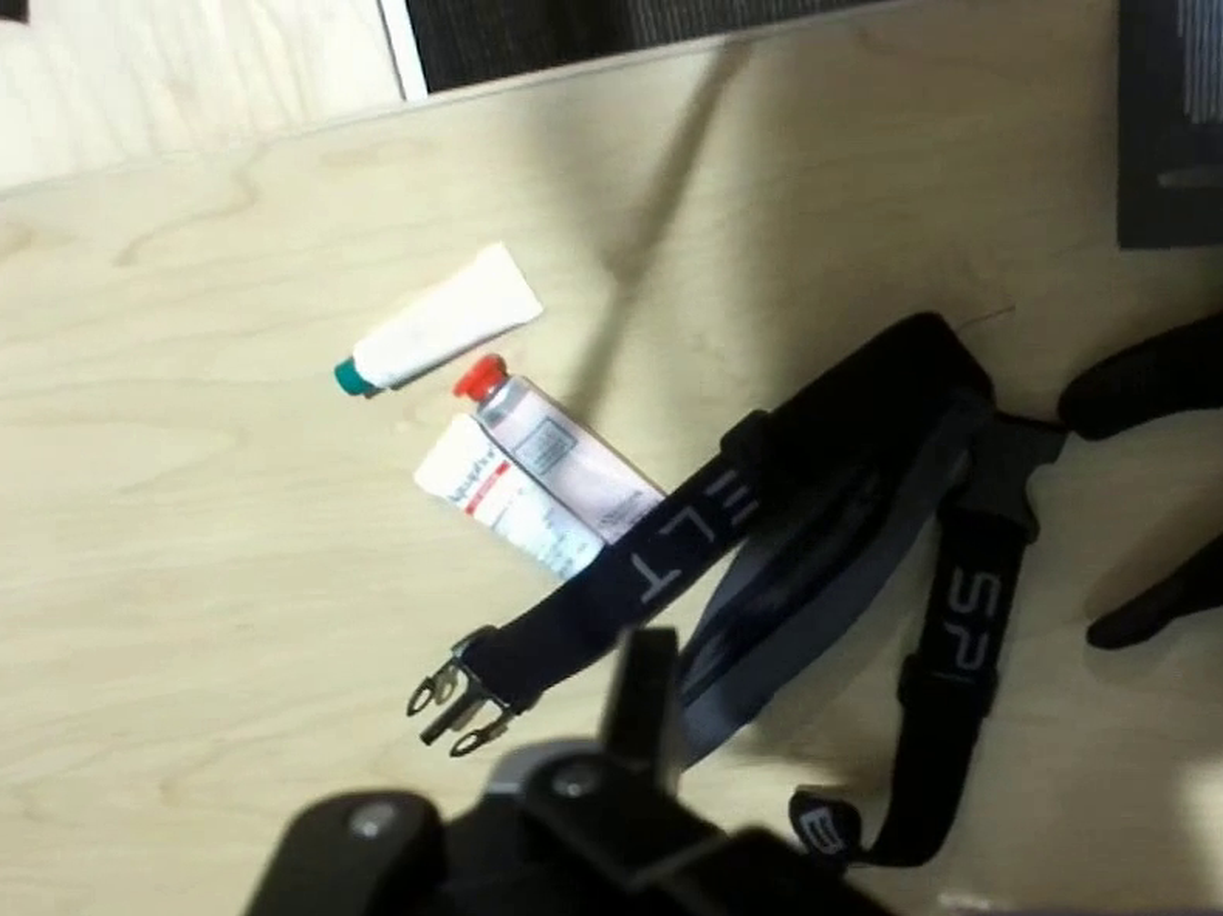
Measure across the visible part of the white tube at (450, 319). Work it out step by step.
Real size ≈ 6.9 cm
Edge pixels: (340, 387), (522, 276)
Apparent size = √((522 - 340)² + (387 - 276)²) = 213 px
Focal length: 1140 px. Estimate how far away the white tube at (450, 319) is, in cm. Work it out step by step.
Distance from the camera = focal length · real size / apparent size = 1140 · 6.9 / 213 = 36.9 cm
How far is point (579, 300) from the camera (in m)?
0.353
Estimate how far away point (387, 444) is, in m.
0.382
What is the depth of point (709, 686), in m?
0.376
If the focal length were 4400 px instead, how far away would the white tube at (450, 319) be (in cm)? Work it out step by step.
Distance from the camera = focal length · real size / apparent size = 4400 · 6.9 / 213 = 142.5 cm
